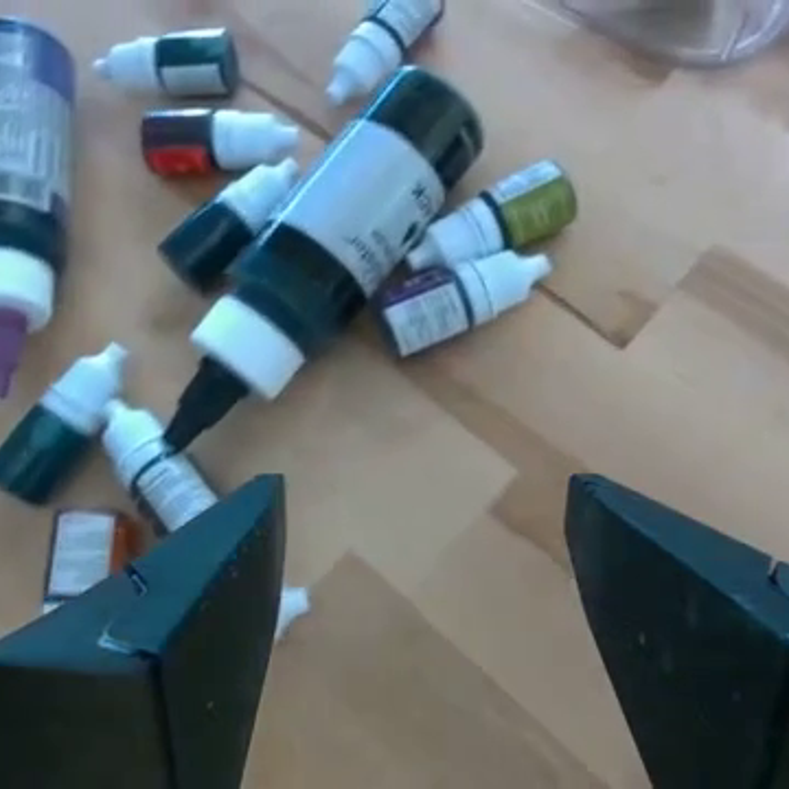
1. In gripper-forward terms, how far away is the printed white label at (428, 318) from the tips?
85 mm
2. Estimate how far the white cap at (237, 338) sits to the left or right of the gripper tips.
left 44 mm
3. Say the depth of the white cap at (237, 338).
176 mm
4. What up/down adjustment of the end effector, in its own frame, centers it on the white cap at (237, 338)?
up 7 mm
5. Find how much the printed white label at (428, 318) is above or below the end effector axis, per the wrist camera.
up 9 mm
